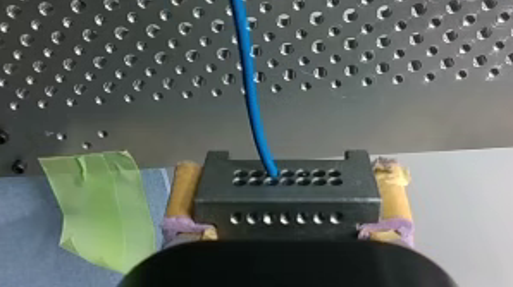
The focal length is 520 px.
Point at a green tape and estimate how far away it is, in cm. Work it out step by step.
Position in the image: (109, 232)
Endpoints: (87, 156), (116, 271)
Apparent size = sqrt((116 - 87)^2 + (271 - 156)^2) = 119 px
Real size: about 9.4 cm
Distance from the camera = focal length * real size / apparent size = 520 * 9.4 / 119 = 41.1 cm
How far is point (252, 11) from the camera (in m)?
0.306
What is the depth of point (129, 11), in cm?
30.7
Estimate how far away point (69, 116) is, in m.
0.359
